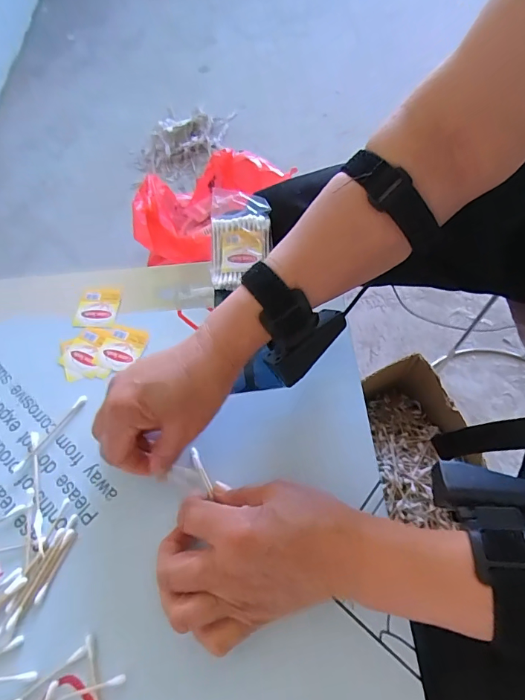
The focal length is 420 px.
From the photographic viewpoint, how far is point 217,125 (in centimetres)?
122.0

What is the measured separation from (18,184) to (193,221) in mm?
652

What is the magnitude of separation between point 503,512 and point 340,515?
10.2cm

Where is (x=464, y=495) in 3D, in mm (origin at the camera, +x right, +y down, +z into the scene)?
(133, 95, 276)

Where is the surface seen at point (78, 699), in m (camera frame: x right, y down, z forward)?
(-0.113, 0.214, 0.277)

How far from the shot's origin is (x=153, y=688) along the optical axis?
0.914 feet

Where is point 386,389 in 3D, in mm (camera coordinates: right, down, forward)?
(232, 72, 777)

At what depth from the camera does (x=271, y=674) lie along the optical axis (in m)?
0.291

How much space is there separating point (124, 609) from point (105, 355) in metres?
0.198

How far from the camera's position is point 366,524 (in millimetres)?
264

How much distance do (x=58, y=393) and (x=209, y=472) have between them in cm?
15.2

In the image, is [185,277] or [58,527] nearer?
[58,527]

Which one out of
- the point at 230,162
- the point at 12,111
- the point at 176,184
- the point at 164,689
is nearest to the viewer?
the point at 164,689

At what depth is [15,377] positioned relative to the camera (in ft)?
1.250

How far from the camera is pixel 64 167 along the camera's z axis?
3.984 ft

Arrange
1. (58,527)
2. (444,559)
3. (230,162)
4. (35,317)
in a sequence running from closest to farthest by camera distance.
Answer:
(444,559) → (58,527) → (35,317) → (230,162)

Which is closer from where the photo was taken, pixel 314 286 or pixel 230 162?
pixel 314 286

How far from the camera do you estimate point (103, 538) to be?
31.7 centimetres

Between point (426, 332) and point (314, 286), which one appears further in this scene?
point (426, 332)

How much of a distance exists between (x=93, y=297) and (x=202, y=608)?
289 mm

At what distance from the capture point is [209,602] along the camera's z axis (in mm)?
261

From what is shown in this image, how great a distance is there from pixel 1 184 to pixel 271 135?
80.9 centimetres

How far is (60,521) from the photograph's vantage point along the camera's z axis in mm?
325
